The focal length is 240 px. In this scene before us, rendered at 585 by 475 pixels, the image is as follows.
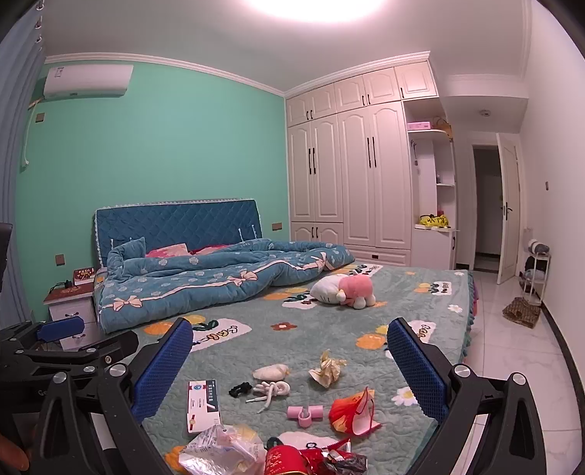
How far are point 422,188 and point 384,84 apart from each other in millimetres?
1234

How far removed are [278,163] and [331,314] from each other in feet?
8.280

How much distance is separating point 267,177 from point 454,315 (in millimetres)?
2600

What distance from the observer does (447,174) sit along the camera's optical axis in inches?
88.81

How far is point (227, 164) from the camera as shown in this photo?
2.488 meters

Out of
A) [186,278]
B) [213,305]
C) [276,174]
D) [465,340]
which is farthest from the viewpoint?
[276,174]

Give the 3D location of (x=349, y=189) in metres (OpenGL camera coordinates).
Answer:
(0.637, 0.538, -2.594)

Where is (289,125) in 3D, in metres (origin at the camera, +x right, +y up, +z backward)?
(-0.028, 1.550, -3.054)

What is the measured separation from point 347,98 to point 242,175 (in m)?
1.555

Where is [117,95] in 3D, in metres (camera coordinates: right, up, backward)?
(-1.606, 1.368, -1.464)

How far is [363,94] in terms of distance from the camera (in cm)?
228.5

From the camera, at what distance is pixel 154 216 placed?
1.864 metres

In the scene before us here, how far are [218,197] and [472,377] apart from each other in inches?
100.99

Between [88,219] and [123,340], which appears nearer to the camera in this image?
[123,340]

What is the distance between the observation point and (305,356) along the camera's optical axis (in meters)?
0.589

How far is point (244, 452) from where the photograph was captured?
0.228 meters

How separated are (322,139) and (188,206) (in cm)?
174.1

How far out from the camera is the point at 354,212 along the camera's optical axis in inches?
101.82

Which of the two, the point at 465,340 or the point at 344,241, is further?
the point at 344,241

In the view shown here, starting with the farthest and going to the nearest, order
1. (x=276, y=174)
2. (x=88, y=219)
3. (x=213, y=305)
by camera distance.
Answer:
(x=276, y=174)
(x=88, y=219)
(x=213, y=305)

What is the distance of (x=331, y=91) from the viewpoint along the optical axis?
2.554m

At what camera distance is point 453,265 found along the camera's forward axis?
2.402m

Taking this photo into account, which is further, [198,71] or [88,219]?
[198,71]
